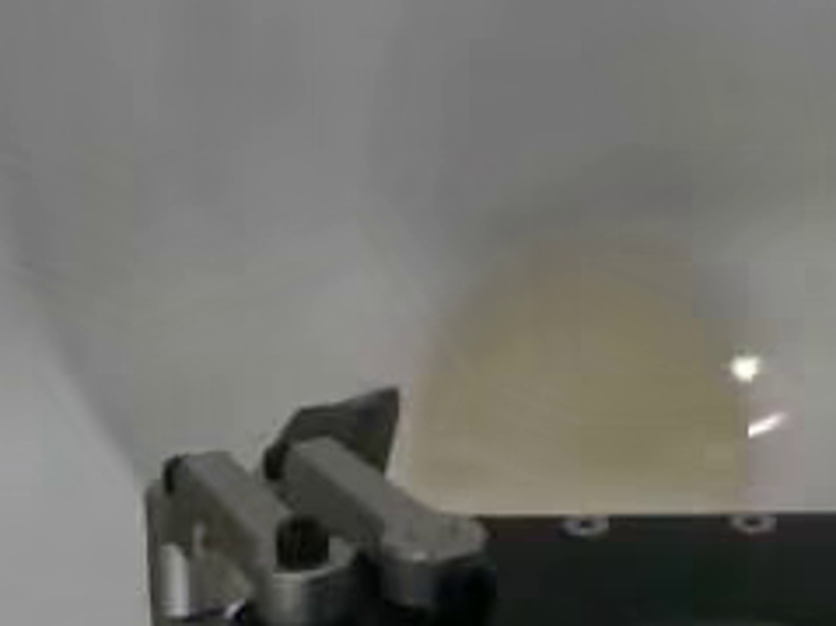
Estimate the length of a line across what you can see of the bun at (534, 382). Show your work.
True size ≈ 8.0 cm
Endpoints: (411, 382), (739, 382)
Size in pixels = 739 - 411 = 328 px
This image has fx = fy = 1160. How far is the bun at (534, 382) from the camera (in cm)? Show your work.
Distance = focal length · true size / size in pixels = 1160 · 8.0 / 328 = 28.3 cm
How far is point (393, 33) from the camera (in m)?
0.267
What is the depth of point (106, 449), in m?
0.268
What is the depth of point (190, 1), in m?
0.256
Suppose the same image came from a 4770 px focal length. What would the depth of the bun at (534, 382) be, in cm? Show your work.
Distance = focal length · true size / size in pixels = 4770 · 8.0 / 328 = 116.3 cm
